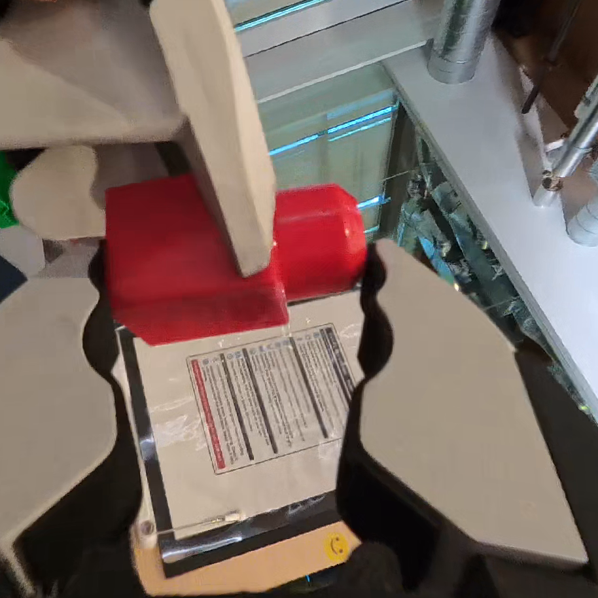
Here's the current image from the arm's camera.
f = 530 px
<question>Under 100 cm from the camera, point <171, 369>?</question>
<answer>Yes.</answer>
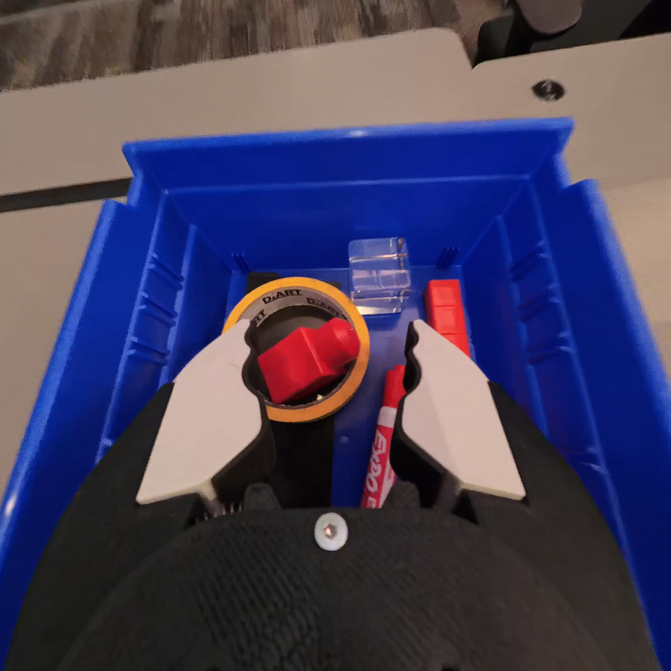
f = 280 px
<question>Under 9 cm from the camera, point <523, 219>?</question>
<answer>No.</answer>
